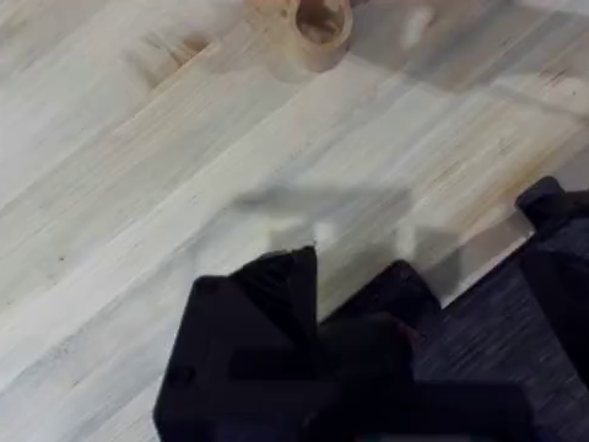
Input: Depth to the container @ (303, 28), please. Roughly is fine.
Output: Roughly 41 cm from the viewpoint.
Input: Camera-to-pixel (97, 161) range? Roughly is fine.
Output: 45 cm from the camera.
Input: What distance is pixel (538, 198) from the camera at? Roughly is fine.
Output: Maybe 45 cm.
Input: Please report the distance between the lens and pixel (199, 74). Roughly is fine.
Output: About 45 cm.
